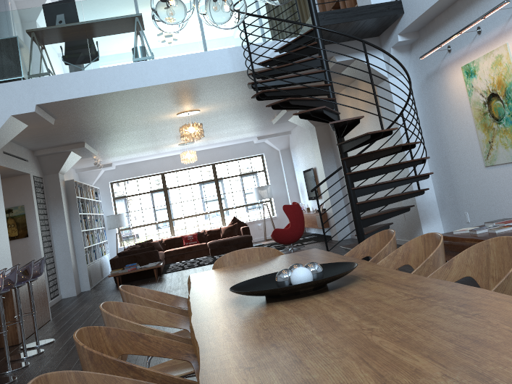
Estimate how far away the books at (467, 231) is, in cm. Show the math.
Edges: (453, 231), (478, 228)
Actual span: about 26.6 cm
Apparent span = sqrt((478 - 453)^2 + (231 - 228)^2) = 25 px
Focal length: about 640 px
Distance from the camera = focal length * actual span / apparent span = 640 * 26.6 / 25 = 681.0 cm
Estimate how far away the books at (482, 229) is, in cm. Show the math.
Edges: (469, 233), (493, 227)
Actual span: about 24.1 cm
Apparent span = sqrt((493 - 469)^2 + (233 - 227)^2) = 25 px
Distance from the camera = focal length * actual span / apparent span = 640 * 24.1 / 25 = 617.0 cm
